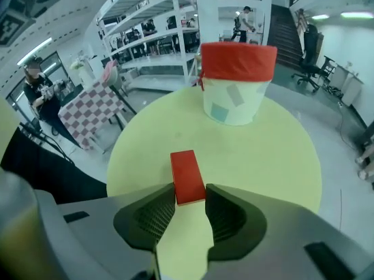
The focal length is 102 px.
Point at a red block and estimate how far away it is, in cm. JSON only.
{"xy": [188, 176], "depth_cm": 12.0}
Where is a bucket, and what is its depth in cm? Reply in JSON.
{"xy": [238, 79], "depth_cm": 16.8}
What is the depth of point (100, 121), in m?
0.94
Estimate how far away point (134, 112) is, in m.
1.41
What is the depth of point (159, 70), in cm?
212.5
